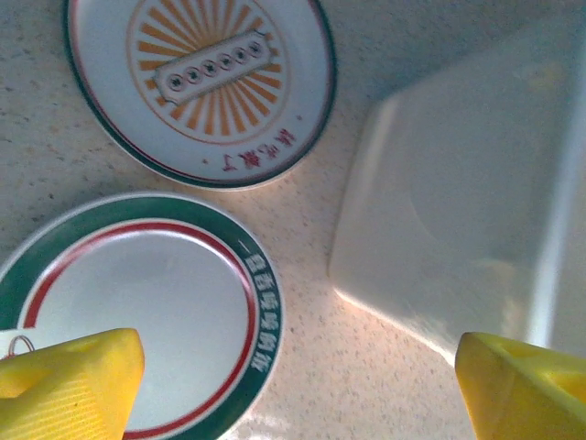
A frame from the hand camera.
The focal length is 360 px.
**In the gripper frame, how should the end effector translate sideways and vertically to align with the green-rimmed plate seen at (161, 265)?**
Aligning the claw with the green-rimmed plate seen at (161, 265) in the gripper's own frame takes 0.090 m to the left and 0.061 m down.

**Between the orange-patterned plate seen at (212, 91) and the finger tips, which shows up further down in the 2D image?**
In the 2D image, the finger tips appear further down.

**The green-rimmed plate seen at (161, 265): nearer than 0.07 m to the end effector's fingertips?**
No

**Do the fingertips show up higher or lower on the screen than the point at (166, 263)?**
In the picture, the fingertips appear lower than the point at (166, 263).

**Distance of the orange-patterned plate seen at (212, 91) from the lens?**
Relative to the camera, the orange-patterned plate seen at (212, 91) sits at a depth of 0.244 m.

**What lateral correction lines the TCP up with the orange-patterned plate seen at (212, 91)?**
The left/right gap between the gripper fingers and the orange-patterned plate seen at (212, 91) measures 0.060 m to the left.

